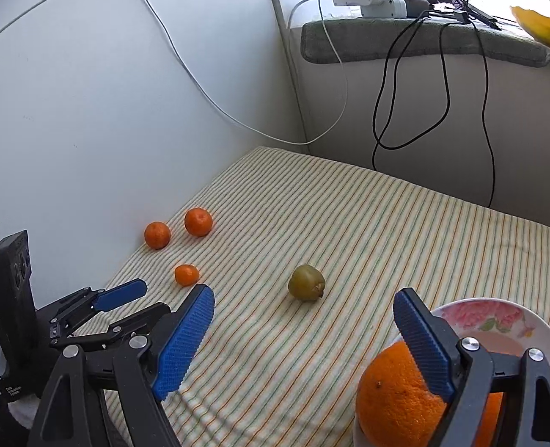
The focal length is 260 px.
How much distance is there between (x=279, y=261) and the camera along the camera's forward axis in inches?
10.89

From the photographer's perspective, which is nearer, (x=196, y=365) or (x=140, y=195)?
(x=196, y=365)

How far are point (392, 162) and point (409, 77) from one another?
0.163 metres

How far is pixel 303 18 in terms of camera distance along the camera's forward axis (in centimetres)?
39.7

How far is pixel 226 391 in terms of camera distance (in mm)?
189

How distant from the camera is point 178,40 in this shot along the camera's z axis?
0.289 meters

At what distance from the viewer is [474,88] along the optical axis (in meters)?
0.249

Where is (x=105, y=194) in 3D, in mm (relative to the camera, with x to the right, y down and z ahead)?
(-233, -38, 301)

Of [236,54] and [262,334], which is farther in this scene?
[236,54]

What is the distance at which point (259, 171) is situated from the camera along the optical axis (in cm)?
40.7

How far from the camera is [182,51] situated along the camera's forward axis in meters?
0.304

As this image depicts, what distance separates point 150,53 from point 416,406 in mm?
438

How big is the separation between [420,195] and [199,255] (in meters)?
0.282

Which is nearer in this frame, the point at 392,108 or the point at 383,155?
the point at 392,108

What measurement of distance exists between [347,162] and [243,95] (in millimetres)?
248

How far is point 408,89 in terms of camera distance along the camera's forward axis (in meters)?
0.324

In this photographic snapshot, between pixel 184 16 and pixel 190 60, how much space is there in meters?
0.075

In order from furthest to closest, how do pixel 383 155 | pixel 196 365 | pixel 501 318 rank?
1. pixel 383 155
2. pixel 196 365
3. pixel 501 318

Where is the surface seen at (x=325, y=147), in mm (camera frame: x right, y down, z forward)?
(105, -161, 532)

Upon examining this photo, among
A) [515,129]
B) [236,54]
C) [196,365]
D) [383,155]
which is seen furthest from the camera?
[383,155]

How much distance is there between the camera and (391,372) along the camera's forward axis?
0.108 meters

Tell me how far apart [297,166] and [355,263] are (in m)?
0.190

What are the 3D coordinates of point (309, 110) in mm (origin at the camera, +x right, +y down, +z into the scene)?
(67, -235, 506)
